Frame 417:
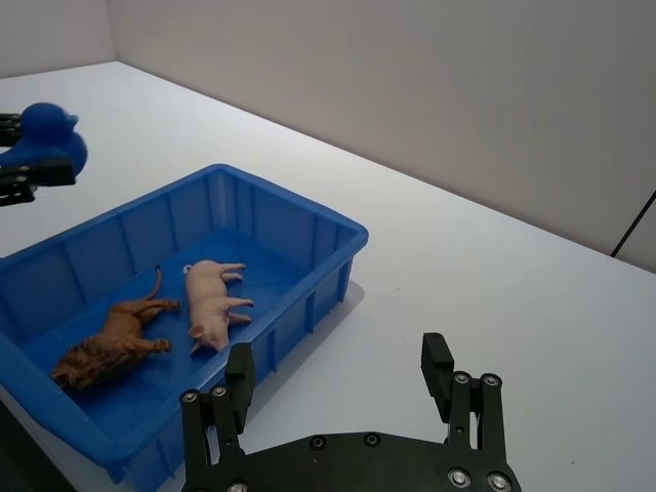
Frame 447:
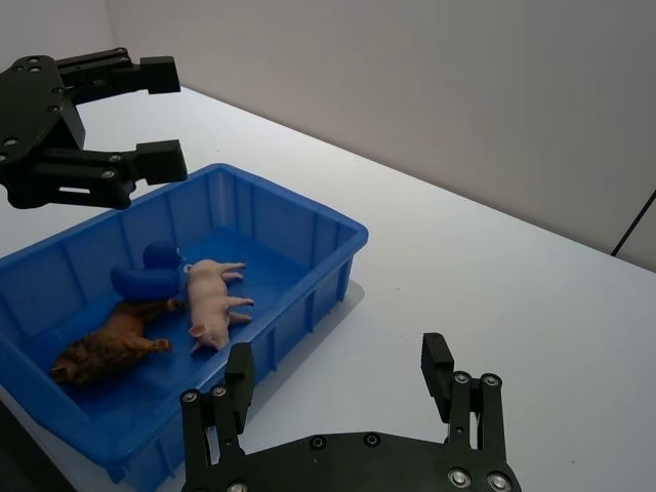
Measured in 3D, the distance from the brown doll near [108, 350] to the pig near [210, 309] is 75 millimeters.
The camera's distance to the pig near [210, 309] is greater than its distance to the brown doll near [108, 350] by 46 millimeters.
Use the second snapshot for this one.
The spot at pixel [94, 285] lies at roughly 332 millimeters from the camera.
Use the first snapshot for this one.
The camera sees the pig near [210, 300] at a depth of 318 millimeters.
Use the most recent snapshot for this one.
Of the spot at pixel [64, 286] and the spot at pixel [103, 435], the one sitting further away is the spot at pixel [64, 286].
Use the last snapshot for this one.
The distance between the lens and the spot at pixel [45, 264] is 291 millimeters.
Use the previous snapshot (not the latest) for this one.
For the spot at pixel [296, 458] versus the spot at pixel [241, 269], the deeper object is the spot at pixel [241, 269].
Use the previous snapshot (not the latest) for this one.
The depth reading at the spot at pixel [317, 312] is 334 millimeters.
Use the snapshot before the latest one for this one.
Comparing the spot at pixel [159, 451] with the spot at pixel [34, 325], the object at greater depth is the spot at pixel [34, 325].
